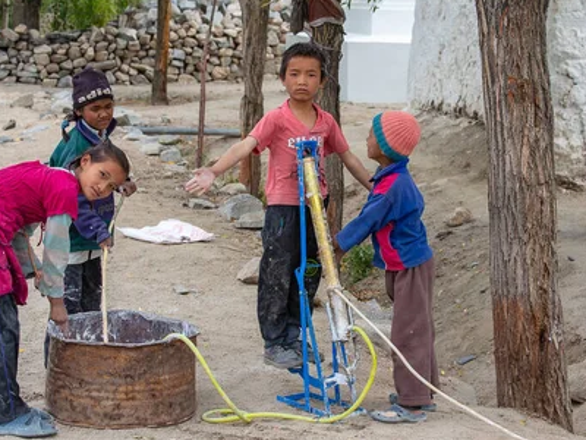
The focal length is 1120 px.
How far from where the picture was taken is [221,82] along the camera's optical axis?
25.5 metres

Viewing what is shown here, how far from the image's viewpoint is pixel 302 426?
4.99m

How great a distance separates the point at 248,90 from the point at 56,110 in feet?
19.3

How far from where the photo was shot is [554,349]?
555cm

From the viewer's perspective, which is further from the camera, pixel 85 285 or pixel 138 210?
pixel 138 210

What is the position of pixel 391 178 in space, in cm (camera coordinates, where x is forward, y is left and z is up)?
(516, -46, 19)

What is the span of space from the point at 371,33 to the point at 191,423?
48.9 feet

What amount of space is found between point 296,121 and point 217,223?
16.8ft

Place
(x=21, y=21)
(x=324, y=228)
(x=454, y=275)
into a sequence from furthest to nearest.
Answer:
1. (x=21, y=21)
2. (x=454, y=275)
3. (x=324, y=228)

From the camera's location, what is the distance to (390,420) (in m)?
5.09

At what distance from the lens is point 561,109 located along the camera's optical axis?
11.5 metres

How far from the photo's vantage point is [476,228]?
10275 mm

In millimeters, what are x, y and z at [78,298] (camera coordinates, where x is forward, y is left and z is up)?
(5581, 1075, -393)

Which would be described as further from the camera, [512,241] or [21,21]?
[21,21]

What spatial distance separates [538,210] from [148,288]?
3.41 meters

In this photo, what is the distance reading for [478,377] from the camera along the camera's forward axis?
292 inches

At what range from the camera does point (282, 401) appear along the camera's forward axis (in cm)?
540

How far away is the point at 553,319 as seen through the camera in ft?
18.2

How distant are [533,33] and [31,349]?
10.9 feet

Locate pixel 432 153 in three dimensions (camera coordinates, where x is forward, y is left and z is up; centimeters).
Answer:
(1307, -163, 78)

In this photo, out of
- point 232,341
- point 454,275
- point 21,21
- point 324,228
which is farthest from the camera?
point 21,21

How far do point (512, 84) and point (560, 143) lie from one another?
627cm

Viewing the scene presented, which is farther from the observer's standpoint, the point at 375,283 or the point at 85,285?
the point at 375,283
